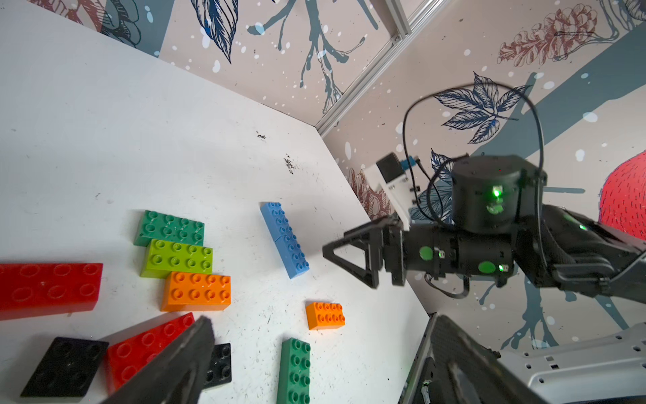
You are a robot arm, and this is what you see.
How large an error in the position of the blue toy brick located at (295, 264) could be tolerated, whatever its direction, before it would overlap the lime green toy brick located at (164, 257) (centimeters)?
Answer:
12.3
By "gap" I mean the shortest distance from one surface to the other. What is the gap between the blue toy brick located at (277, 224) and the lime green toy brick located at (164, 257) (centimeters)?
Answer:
12.4
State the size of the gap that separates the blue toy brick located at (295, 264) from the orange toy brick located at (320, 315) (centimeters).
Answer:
4.5
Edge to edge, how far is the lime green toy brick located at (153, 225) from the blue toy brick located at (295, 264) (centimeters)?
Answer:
12.6
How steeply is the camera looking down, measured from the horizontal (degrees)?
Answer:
27
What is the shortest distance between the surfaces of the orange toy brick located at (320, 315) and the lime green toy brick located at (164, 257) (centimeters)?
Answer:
15.7
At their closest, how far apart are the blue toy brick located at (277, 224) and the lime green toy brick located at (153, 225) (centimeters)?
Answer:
12.4
